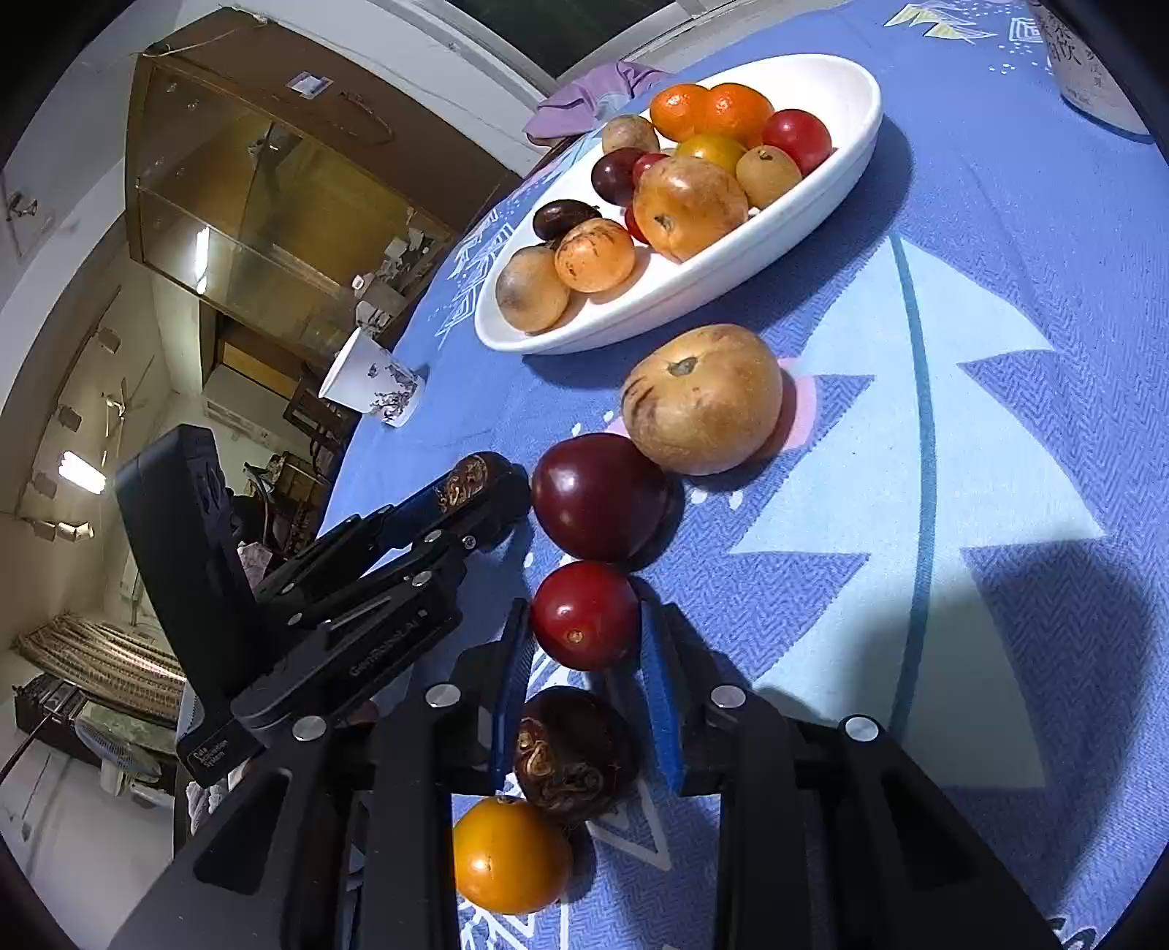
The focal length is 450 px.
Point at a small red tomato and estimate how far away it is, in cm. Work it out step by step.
Location: (585, 616)
Edge pixels: (585, 561), (585, 671)
Apparent size = 671 - 561 = 110 px
Physical size: about 3.0 cm
Distance from the camera = focal length * physical size / apparent size = 450 * 3.0 / 110 = 12.3 cm
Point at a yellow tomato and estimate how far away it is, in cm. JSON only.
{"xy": [512, 856], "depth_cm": 8.9}
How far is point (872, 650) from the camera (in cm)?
8.2
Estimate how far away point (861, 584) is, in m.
0.090
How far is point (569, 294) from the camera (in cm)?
20.9
